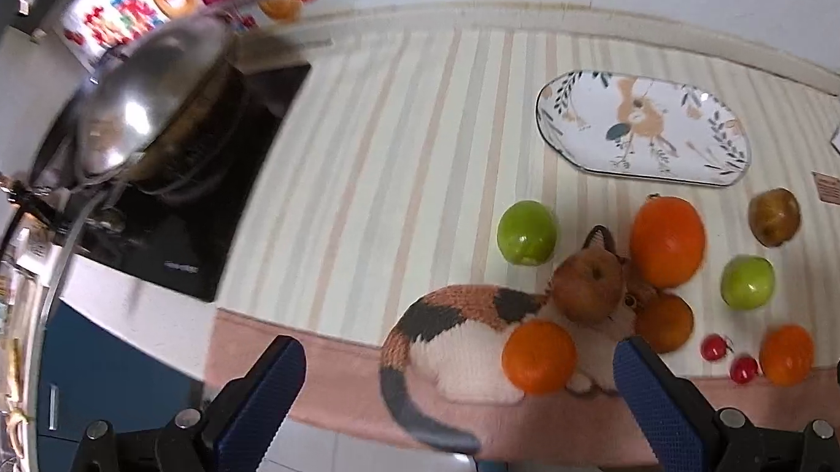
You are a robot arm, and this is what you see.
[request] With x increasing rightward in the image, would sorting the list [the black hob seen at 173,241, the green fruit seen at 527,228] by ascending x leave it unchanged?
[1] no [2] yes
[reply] 2
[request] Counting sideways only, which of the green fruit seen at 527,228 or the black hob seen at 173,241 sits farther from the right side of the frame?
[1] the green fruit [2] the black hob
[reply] 2
